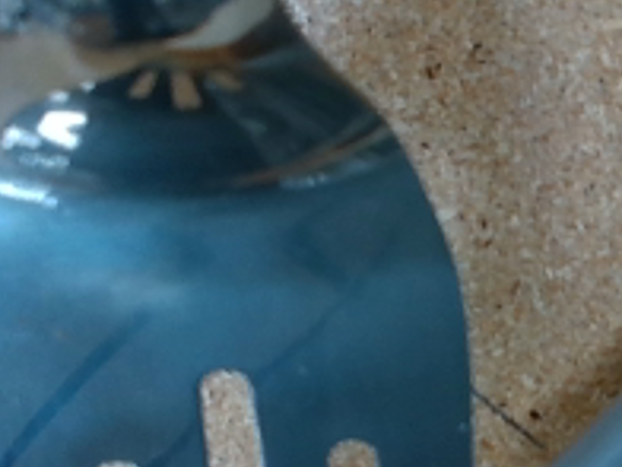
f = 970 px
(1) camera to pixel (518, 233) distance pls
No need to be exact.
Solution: ~6 inches
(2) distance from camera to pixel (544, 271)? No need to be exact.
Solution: ~6 inches
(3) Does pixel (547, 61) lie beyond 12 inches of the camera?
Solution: No
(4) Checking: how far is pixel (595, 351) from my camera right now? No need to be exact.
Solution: ~6 inches
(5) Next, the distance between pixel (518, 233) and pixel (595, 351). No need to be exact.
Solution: ~1 inch
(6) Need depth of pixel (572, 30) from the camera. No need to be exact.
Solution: ~6 inches
